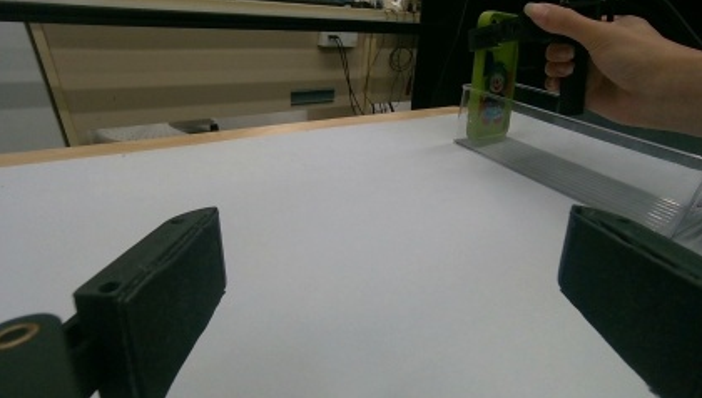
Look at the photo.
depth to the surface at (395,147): 44 cm
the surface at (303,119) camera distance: 163 cm
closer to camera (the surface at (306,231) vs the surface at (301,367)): the surface at (301,367)
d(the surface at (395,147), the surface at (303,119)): 125 cm
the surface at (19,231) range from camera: 24 cm
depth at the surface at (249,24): 103 cm
